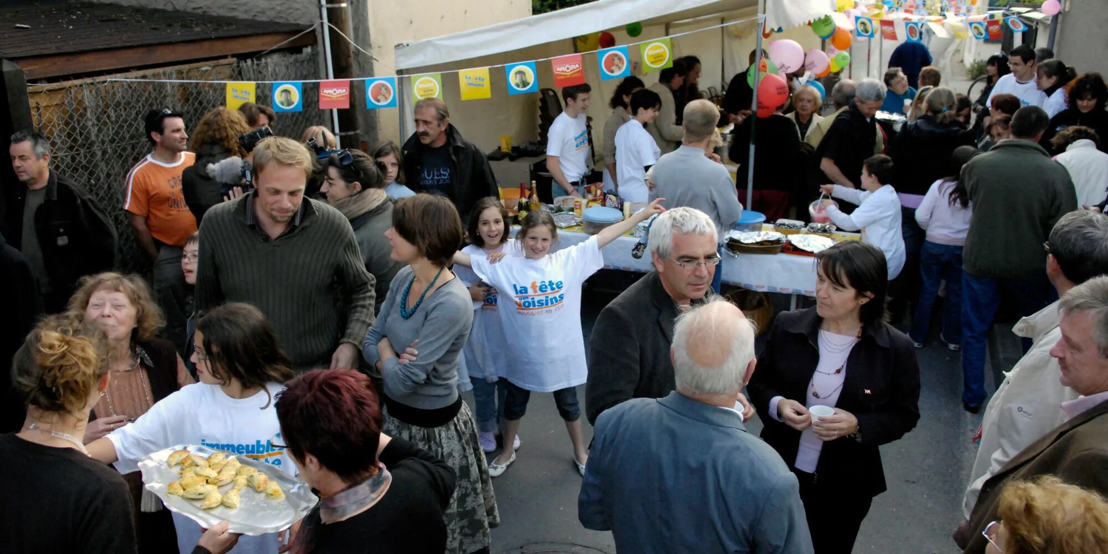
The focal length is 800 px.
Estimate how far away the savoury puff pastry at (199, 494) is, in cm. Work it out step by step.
Endpoints: (181, 496), (221, 496)
Actual span ≈ 11.6 cm
Span in the image = 221 − 181 = 40 px
Distance from the camera = focal length × actual span / span in the image = 800 × 11.6 / 40 = 232.0 cm
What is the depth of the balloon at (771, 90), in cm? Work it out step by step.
Endpoints: (773, 73), (773, 108)
Actual span ≈ 29.9 cm
Span in the image = 108 − 73 = 35 px
Distance from the camera = focal length × actual span / span in the image = 800 × 29.9 / 35 = 683.4 cm
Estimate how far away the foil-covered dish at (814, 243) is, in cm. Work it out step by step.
Endpoints: (787, 238), (835, 243)
Actual span ≈ 34.6 cm
Span in the image = √((835 − 787)² + (243 − 238)²) = 48 px
Distance from the camera = focal length × actual span / span in the image = 800 × 34.6 / 48 = 576.7 cm
